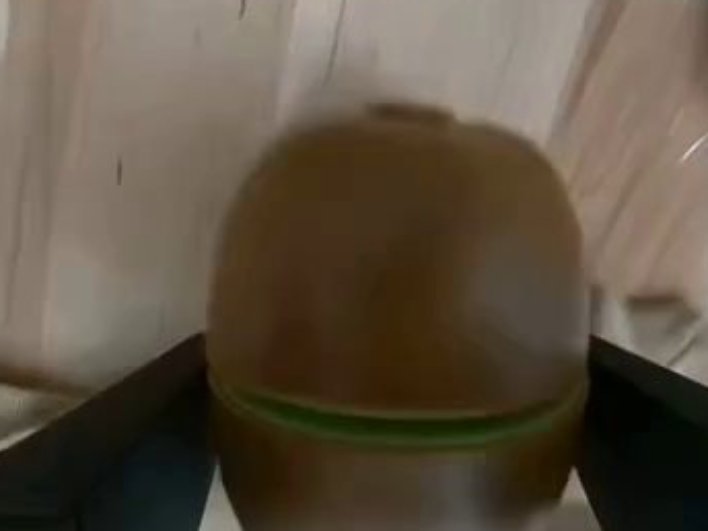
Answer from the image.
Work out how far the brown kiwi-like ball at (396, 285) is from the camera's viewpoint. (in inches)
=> 2.9 in.
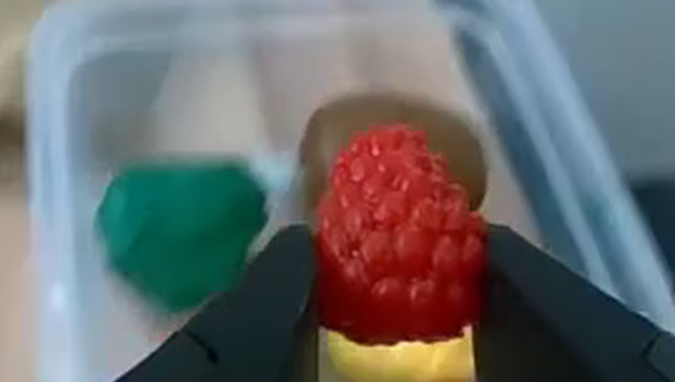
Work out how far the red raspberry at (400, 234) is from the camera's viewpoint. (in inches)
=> 3.9 in.
